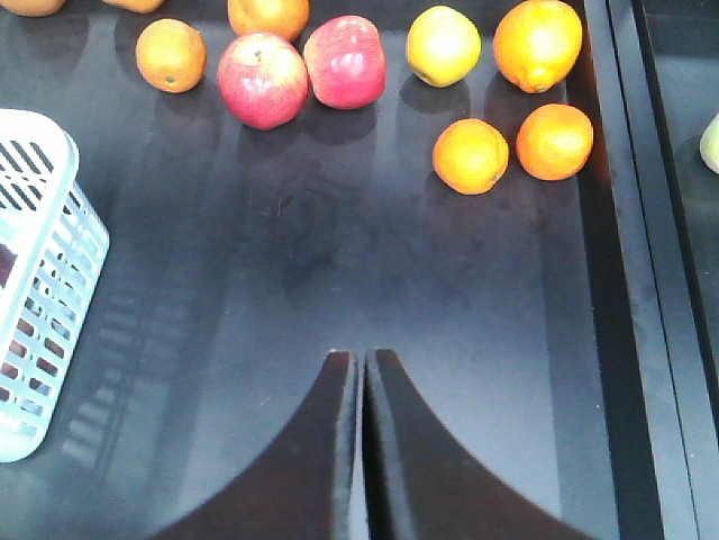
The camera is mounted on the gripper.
* **estimated depth of the spot at pixel (x=118, y=239):** 56 centimetres
* **sensor-to-spot at pixel (x=622, y=60) distance:** 58 centimetres
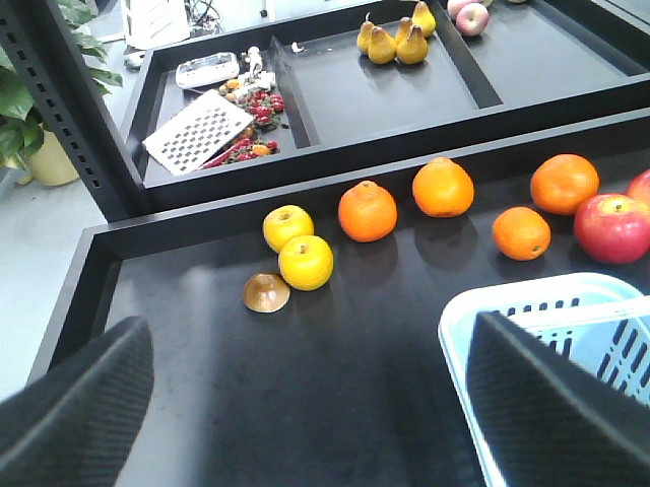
* **estimated depth of the spot at pixel (x=619, y=272):** 67 centimetres
* **sensor-to-spot at pixel (x=214, y=76) distance:** 129 centimetres
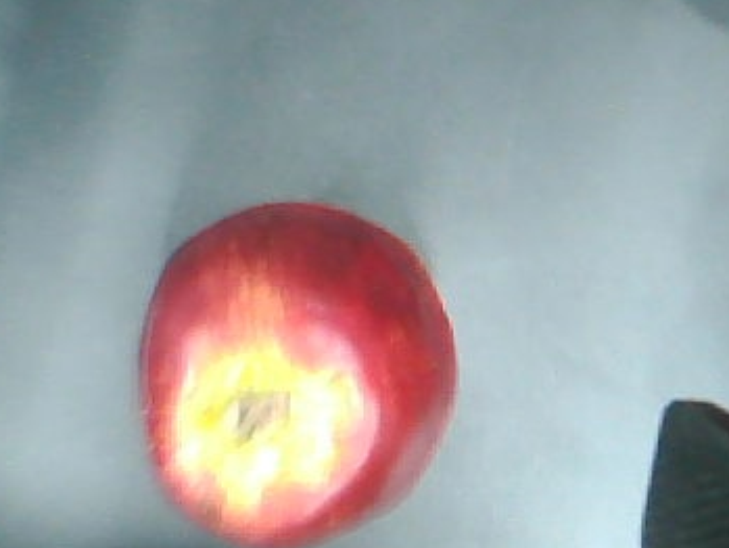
* **estimated depth of the spot at pixel (x=128, y=149):** 27 centimetres
* **sensor-to-spot at pixel (x=709, y=314) distance:** 27 centimetres
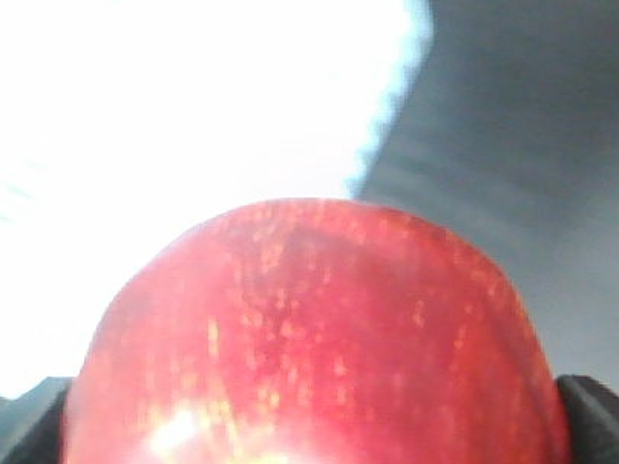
* **estimated depth of the spot at pixel (x=227, y=322):** 10 centimetres
* **sensor-to-spot at pixel (x=193, y=307) distance:** 10 centimetres
